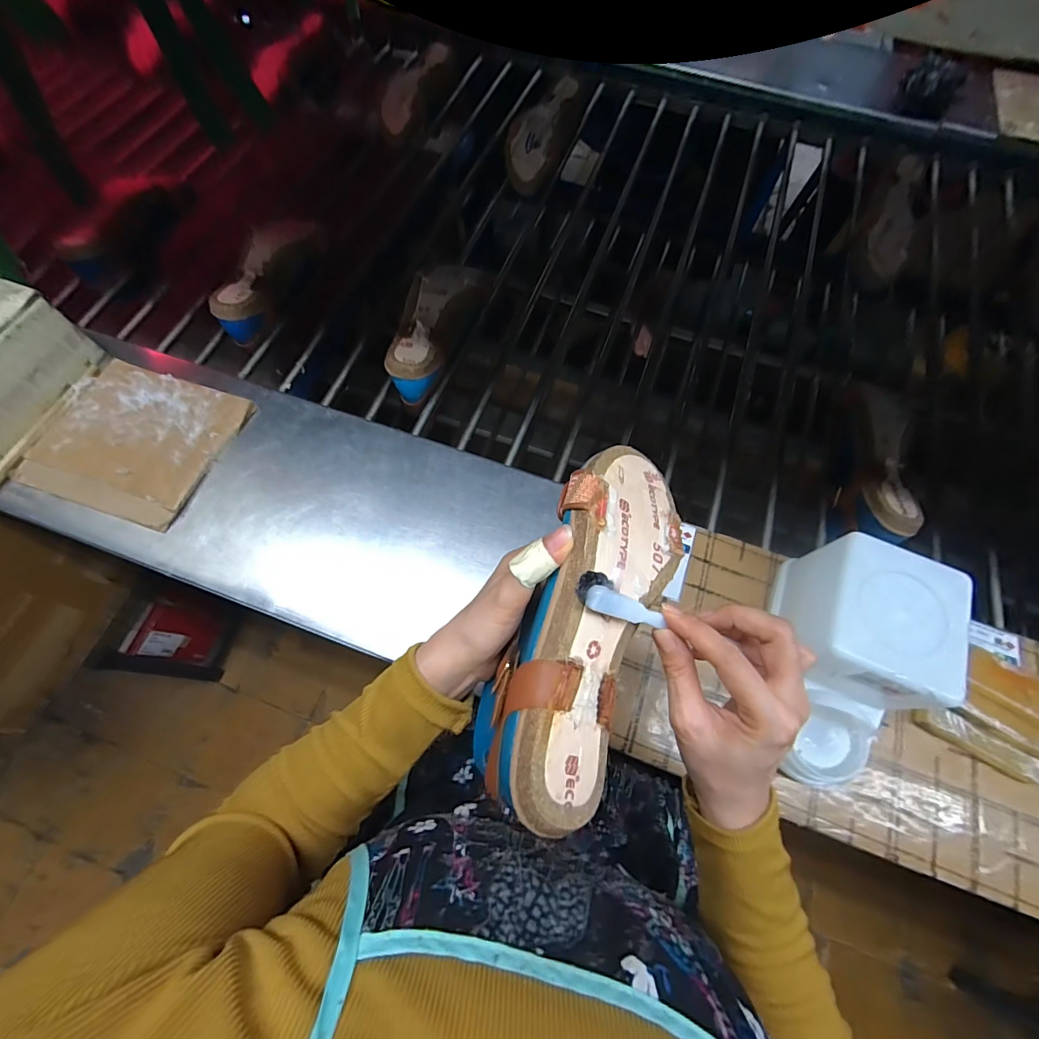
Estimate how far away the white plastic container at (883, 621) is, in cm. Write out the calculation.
Edge pixels: (768, 608), (972, 608)
True size ~ 17.3 cm
Size in pixels = 972 - 768 = 204 px
Focal length ~ 450 px
Depth = focal length * true size / size in pixels = 450 * 17.3 / 204 = 38.2 cm
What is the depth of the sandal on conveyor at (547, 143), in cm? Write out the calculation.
Edge pixels: (572, 76), (513, 188)
True size ~ 21.5 cm
Size in pixels = sqrt((572 - 513)**2 + (188 - 76)**2) = 127 px
Depth = focal length * true size / size in pixels = 450 * 21.5 / 127 = 76.2 cm
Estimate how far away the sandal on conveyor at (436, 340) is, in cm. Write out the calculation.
Edge pixels: (481, 270), (403, 404)
True size ~ 20.5 cm
Size in pixels = sqrt((481 - 403)**2 + (404 - 270)**2) = 155 px
Depth = focal length * true size / size in pixels = 450 * 20.5 / 155 = 59.5 cm
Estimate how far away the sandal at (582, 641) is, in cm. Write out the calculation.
Edge pixels: (645, 455), (517, 815)
True size ~ 23.0 cm
Size in pixels = sqrt((645 - 517)**2 + (815 - 455)**2) = 382 px
Depth = focal length * true size / size in pixels = 450 * 23.0 / 382 = 27.1 cm
